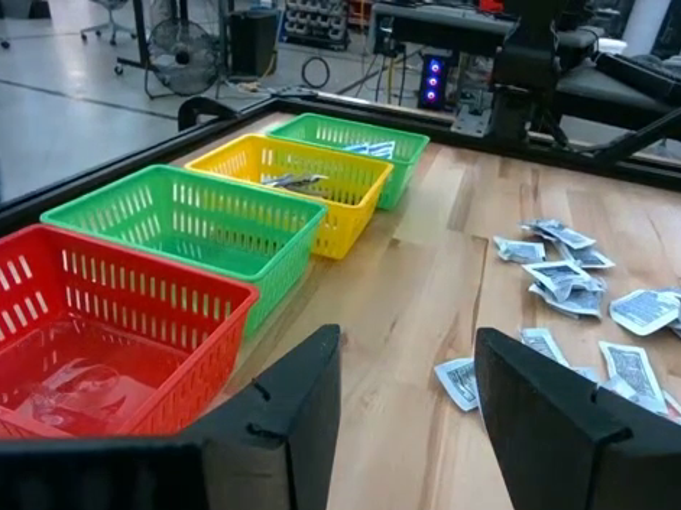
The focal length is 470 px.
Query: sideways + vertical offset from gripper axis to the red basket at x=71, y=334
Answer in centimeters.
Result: 19.3cm to the left, 8.2cm down
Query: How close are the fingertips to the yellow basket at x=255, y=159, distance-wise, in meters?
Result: ~0.414m
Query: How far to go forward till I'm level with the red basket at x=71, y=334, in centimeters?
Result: ~15.5cm
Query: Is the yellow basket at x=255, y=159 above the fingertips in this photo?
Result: yes
